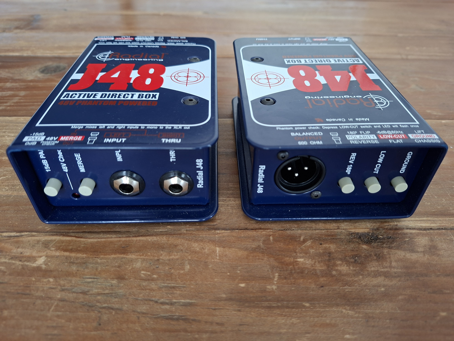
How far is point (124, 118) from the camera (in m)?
0.157
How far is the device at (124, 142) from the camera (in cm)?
18.1
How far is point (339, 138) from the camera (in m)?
0.161
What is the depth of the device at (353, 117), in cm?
18.5
